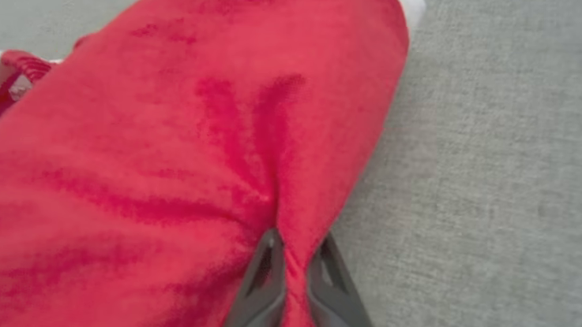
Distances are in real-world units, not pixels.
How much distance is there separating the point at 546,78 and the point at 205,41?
4.68 inches

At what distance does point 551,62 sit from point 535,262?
0.086 metres

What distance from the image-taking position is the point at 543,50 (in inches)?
5.98

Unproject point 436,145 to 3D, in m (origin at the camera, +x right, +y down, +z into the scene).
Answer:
(0.048, -0.006, 0.130)

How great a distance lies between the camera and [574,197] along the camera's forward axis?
0.353ft

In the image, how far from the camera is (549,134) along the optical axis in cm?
12.4

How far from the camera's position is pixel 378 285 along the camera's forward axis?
102mm

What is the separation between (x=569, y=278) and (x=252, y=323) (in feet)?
0.261

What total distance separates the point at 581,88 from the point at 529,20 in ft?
0.155

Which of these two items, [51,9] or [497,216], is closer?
[497,216]

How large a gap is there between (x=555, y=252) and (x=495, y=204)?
0.064ft

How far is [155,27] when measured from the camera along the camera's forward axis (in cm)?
13.7

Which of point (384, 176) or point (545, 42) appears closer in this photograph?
point (384, 176)

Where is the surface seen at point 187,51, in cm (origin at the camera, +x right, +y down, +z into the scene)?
(-3.4, -3.7, 13.3)

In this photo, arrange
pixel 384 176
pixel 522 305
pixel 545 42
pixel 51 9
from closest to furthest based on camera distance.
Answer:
pixel 522 305 < pixel 384 176 < pixel 545 42 < pixel 51 9

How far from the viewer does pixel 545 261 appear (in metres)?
0.097

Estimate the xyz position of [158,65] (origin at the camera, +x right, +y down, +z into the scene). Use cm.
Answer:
(-4.3, -3.2, 13.1)

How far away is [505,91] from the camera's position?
0.141 meters

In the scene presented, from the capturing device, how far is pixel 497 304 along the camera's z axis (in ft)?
0.304

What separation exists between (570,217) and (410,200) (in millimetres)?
42

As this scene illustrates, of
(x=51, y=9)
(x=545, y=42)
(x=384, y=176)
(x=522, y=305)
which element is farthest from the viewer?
(x=51, y=9)

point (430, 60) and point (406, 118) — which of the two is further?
point (430, 60)

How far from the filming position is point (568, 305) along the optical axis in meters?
0.089
